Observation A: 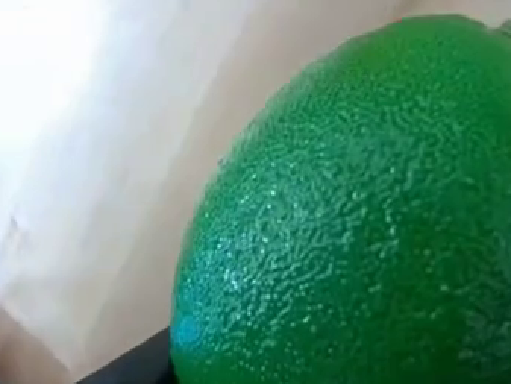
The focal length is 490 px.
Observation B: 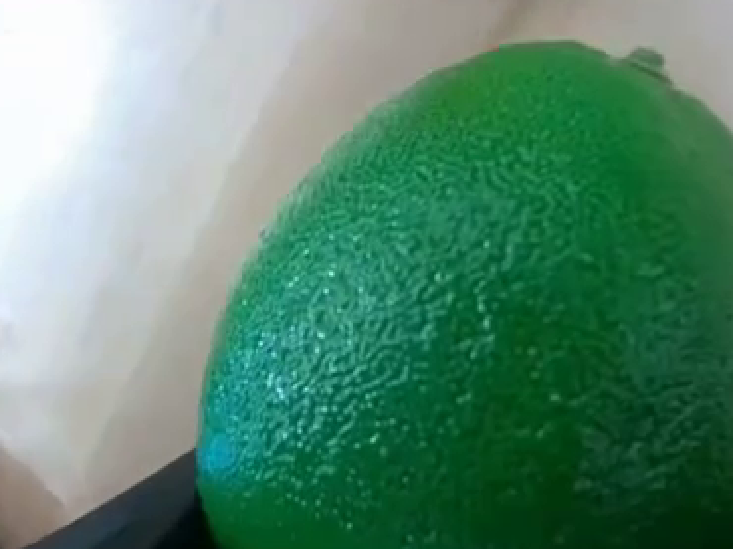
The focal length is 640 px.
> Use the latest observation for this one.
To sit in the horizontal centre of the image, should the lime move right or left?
left
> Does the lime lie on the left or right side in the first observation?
right
